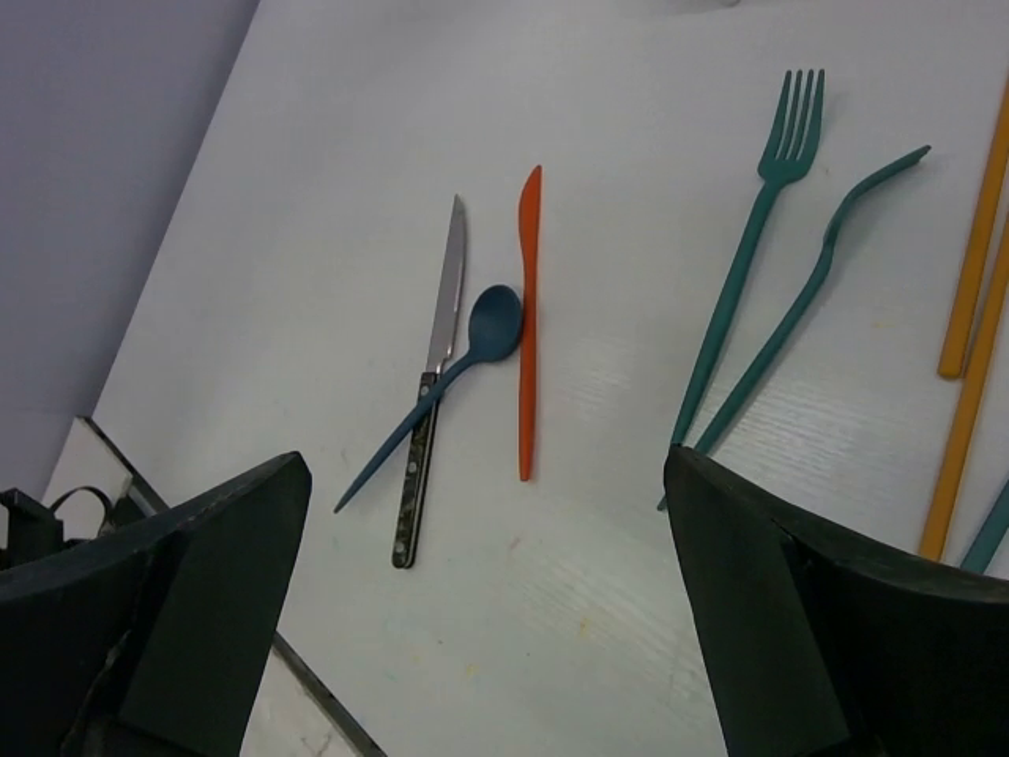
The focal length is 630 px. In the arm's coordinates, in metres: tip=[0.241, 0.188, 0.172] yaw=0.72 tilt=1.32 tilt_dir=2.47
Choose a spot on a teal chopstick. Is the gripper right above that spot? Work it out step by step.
Teal chopstick: pixel (986, 543)
Where the gripper would land: (710, 535)
Offset right in the picture ≈ 0.092 m
Offset up in the picture ≈ -0.013 m
Picture right, in the arm's axes = (cos(yaw), sin(yaw)) = (cos(0.72), sin(0.72)) = (0.752, 0.659)
Picture up, in the arm's axes = (-sin(yaw), cos(yaw)) = (-0.659, 0.752)
Move = offset right · picture right + offset up · picture up = 0.092 · (0.752, 0.659) + (-0.013) · (-0.659, 0.752) = (0.078, 0.051) m
Target = tip + move = (0.241, 0.188) + (0.078, 0.051) = (0.319, 0.239) m
Length of the move = √(0.078² + 0.051²) = 0.093 m
Lined up (within 0.02 m)? 0.093 ≥ 0.02, so no
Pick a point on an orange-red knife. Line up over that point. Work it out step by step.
Orange-red knife: pixel (533, 185)
Where the gripper would land: (710, 535)
Offset right in the picture ≈ -0.073 m
Offset up in the picture ≈ 0.209 m
Picture right, in the arm's axes = (cos(yaw), sin(yaw)) = (cos(0.72), sin(0.72)) = (0.752, 0.659)
Picture up, in the arm's axes = (-sin(yaw), cos(yaw)) = (-0.659, 0.752)
Move = offset right · picture right + offset up · picture up = -0.073 · (0.752, 0.659) + 0.209 · (-0.659, 0.752) = (-0.193, 0.109) m
Target = tip + move = (0.241, 0.188) + (-0.193, 0.109) = (0.048, 0.297) m
Length of the move = √((-0.193)² + 0.109²) = 0.222 m
Lined up to begin with (within 0.02 m)? 0.222 ≥ 0.02, so no
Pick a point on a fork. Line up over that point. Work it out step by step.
Fork: pixel (790, 150)
Where the gripper would land: (710, 535)
Offset right in the picture ≈ 0.064 m
Offset up in the picture ≈ 0.161 m
Picture right, in the arm's axes = (cos(yaw), sin(yaw)) = (cos(0.72), sin(0.72)) = (0.752, 0.659)
Picture up, in the arm's axes = (-sin(yaw), cos(yaw)) = (-0.659, 0.752)
Move = offset right · picture right + offset up · picture up = 0.064 · (0.752, 0.659) + 0.161 · (-0.659, 0.752) = (-0.058, 0.163) m
Target = tip + move = (0.241, 0.188) + (-0.058, 0.163) = (0.183, 0.351) m
Length of the move = √((-0.058)² + 0.163²) = 0.173 m
Lined up to begin with (within 0.02 m)? 0.173 ≥ 0.02, so no
